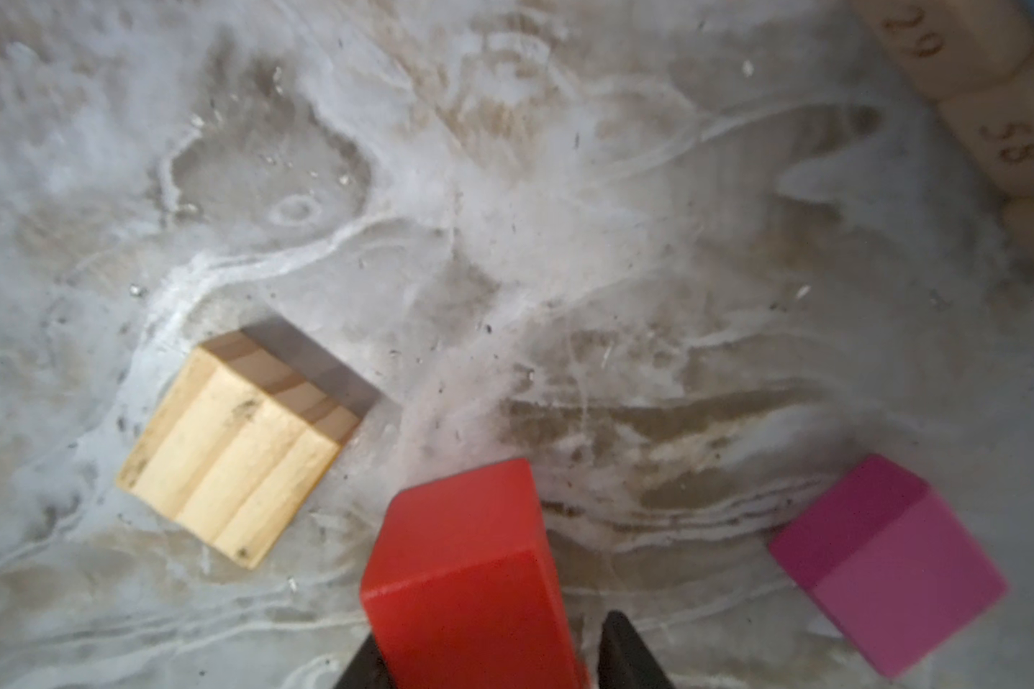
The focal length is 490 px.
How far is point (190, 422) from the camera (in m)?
0.085
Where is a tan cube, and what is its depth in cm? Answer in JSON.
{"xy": [240, 451], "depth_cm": 8.6}
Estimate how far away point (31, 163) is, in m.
0.087
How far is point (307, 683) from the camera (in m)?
0.115
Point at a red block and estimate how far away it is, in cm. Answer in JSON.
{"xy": [472, 609], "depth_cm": 7.7}
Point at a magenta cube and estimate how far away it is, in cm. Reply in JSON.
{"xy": [891, 564], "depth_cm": 9.3}
